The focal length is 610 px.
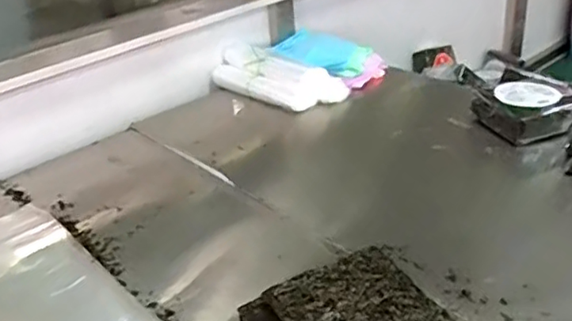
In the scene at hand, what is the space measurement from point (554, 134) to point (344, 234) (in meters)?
0.619

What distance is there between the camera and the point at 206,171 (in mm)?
1561

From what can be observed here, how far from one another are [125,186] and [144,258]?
8.78 inches

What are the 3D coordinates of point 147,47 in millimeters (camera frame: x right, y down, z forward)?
(-399, -328, 1771)

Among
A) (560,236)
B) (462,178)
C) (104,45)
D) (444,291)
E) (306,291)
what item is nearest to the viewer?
(306,291)

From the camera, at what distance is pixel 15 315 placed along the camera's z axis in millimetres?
1103

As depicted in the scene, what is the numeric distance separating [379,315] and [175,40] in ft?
4.213

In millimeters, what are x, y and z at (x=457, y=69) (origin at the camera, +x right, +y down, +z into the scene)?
(582, -308, 2079)

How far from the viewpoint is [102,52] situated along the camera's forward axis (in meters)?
1.686

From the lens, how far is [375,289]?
80.3 cm

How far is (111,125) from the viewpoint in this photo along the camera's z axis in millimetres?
1830

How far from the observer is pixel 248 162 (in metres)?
1.864

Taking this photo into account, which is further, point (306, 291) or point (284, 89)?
point (284, 89)

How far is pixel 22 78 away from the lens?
5.044 feet

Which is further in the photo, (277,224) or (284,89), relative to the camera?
(284,89)

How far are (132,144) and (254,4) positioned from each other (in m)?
0.637

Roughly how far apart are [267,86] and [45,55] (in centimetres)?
60.8

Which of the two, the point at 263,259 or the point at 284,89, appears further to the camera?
the point at 284,89

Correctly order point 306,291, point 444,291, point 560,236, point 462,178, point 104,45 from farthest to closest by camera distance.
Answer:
point 104,45 → point 462,178 → point 560,236 → point 444,291 → point 306,291

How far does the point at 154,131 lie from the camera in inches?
69.05

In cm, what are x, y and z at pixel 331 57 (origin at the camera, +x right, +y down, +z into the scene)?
(16.3, -37.0, 219.2)

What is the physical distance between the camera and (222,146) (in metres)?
1.773

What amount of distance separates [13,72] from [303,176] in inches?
36.05
